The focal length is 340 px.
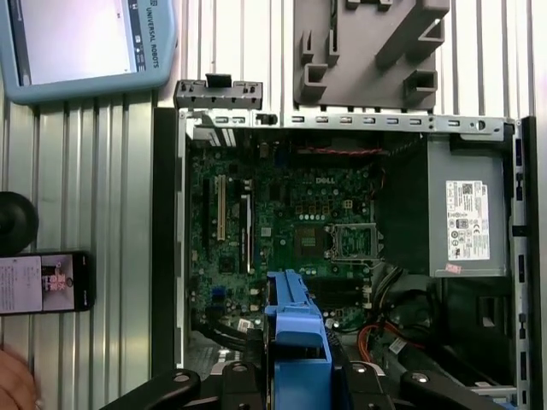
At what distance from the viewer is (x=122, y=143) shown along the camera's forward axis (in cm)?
46.3

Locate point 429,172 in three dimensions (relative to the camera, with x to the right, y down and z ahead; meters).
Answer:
(0.152, -0.036, 0.328)

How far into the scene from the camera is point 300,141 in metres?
0.329

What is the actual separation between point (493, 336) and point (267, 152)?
1.110 feet

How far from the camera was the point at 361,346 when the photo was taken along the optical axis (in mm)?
421

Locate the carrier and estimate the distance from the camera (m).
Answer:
(295, 337), 0.125 m

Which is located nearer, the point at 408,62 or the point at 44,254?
the point at 44,254

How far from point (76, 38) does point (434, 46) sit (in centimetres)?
48.0

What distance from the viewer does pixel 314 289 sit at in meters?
0.452

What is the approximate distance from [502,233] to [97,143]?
19.67 inches

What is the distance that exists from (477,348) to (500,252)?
0.484ft

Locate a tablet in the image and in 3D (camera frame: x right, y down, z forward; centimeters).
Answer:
(85, 43), at (-24.6, -21.5, 43.6)

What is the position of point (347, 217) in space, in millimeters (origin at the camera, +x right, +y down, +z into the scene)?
(101, 11, 461)

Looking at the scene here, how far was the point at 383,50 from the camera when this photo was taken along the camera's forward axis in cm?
45.9

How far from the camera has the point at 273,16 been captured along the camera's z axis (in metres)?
0.482

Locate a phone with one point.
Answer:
(44, 282)

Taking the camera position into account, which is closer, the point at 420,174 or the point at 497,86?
the point at 420,174

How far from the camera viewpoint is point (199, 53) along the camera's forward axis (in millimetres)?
473

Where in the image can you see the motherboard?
(291, 231)

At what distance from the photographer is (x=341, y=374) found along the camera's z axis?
0.376ft
